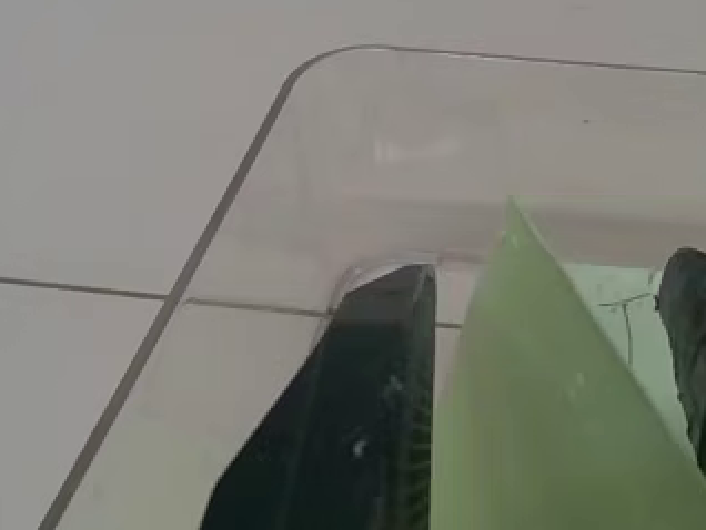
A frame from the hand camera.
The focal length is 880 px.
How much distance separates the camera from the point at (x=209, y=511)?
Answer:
It's 7 centimetres away.
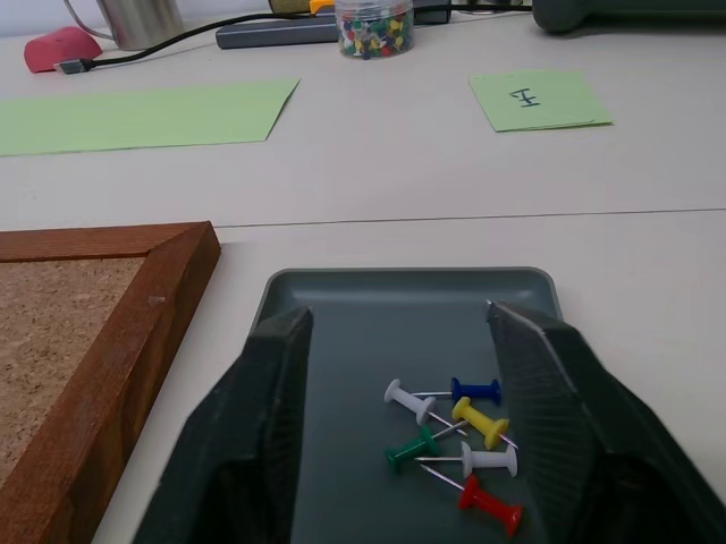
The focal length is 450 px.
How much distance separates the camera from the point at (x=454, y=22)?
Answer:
It's 42 centimetres away.
